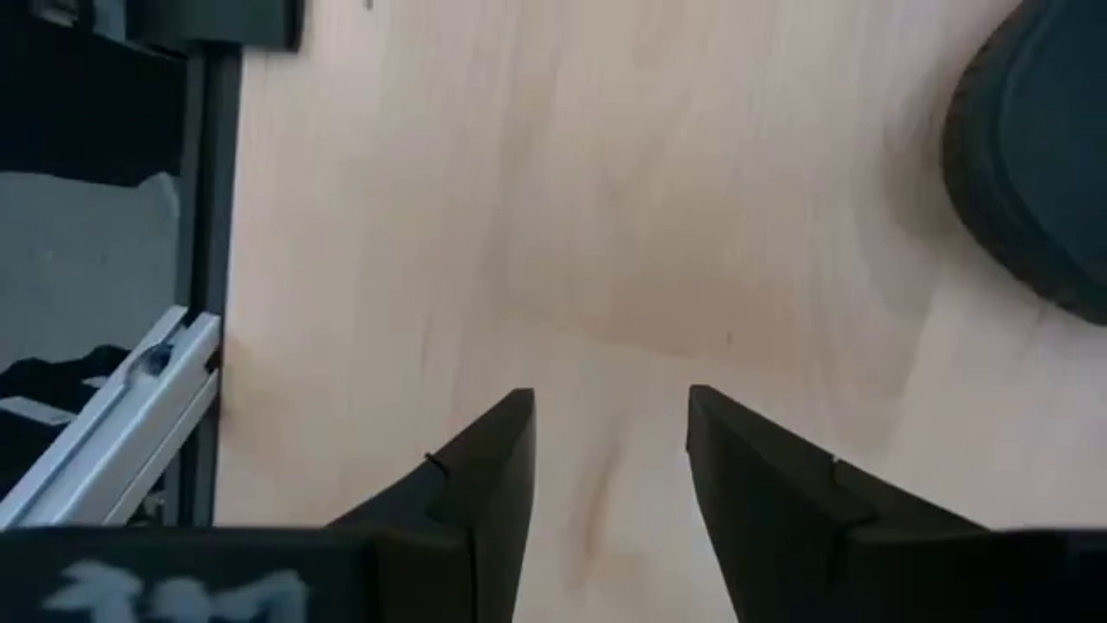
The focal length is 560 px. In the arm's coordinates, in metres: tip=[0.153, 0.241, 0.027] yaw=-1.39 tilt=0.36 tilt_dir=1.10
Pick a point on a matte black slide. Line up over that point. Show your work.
Matte black slide: at (1040, 52)
Going straight down, the gripper lands at: (640, 364)
Gap right in the image ≈ 0.078 m
Gap up in the image ≈ 0.068 m
Image right, in the arm's axes = (cos(yaw), sin(yaw)) = (cos(-1.39), sin(-1.39)) = (0.180, -0.984)
Image up, in the arm's axes = (-sin(yaw), cos(yaw)) = (0.984, 0.180)
Move = gap right × image right + gap up × image up = 0.078 × (0.180, -0.984) + 0.068 × (0.984, 0.180) = (0.081, -0.065) m
New position = tip + move = (0.153, 0.241) + (0.081, -0.065) = (0.234, 0.176) m
Length of the move = √(0.081² + (-0.065)²) = 0.104 m
Lined up before the move (within 0.02 m)? 0.104 ≥ 0.02, so no
